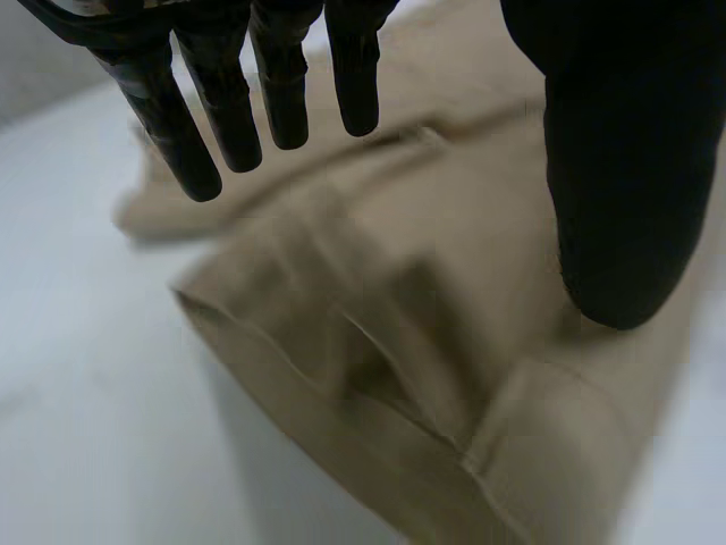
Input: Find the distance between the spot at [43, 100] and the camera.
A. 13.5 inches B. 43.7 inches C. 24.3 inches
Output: C
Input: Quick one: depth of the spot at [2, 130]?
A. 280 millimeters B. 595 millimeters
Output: B
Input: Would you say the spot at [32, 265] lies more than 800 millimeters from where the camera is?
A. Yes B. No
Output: B
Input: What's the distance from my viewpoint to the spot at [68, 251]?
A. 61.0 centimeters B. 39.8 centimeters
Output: B
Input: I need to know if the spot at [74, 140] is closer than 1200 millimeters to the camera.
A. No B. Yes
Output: B
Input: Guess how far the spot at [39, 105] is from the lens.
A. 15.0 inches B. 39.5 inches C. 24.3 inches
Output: C
